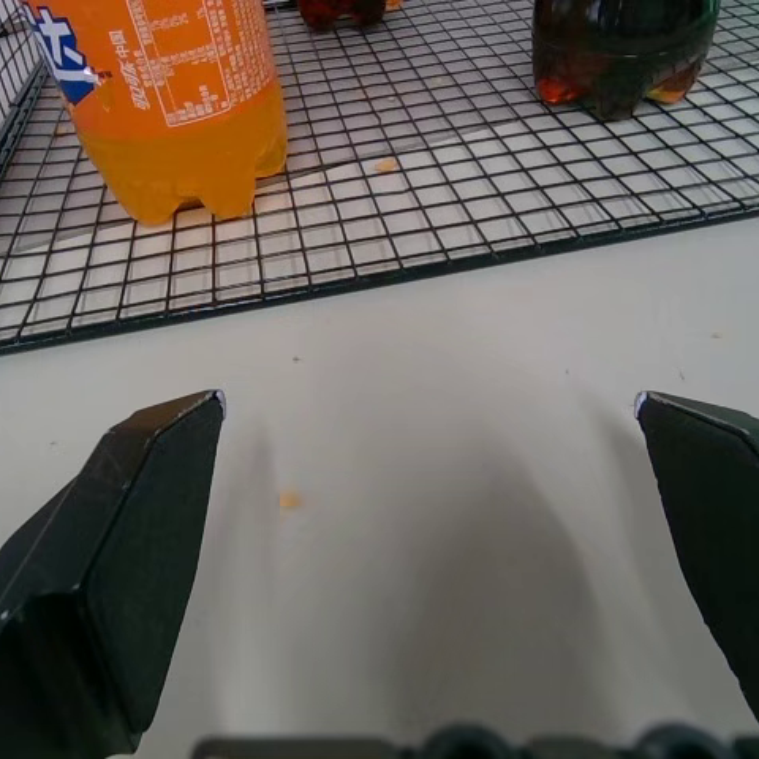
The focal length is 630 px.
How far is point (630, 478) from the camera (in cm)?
12.7
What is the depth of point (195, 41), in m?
0.163
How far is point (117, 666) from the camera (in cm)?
6.4
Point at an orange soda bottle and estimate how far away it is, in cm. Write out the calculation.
Location: (166, 94)
Opposite edges: (70, 113), (283, 113)
Size in the image = 283 - 70 = 213 px
Physical size ≈ 6.1 cm
Depth = focal length * physical size / size in the image = 630 * 6.1 / 213 = 18.0 cm
